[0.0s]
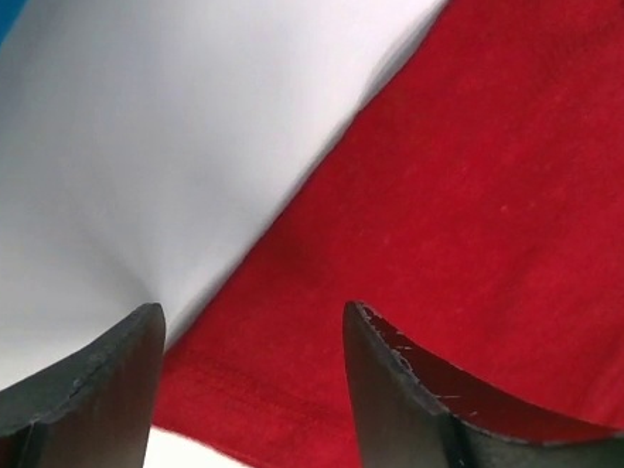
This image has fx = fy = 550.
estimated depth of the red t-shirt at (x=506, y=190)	6.8 inches
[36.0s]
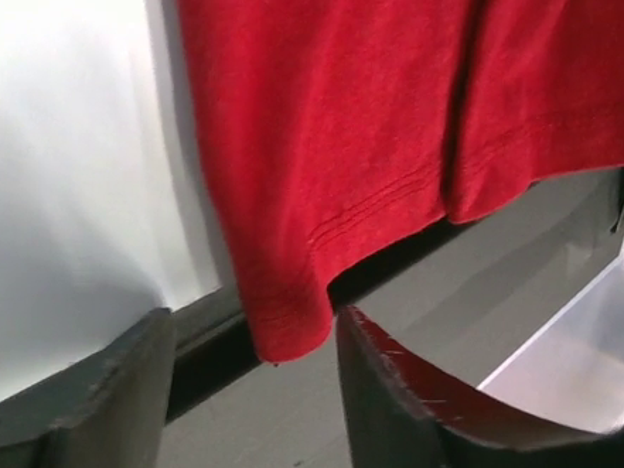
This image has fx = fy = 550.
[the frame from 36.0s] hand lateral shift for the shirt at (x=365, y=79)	right 1.3 inches
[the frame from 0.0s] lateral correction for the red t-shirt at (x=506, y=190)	right
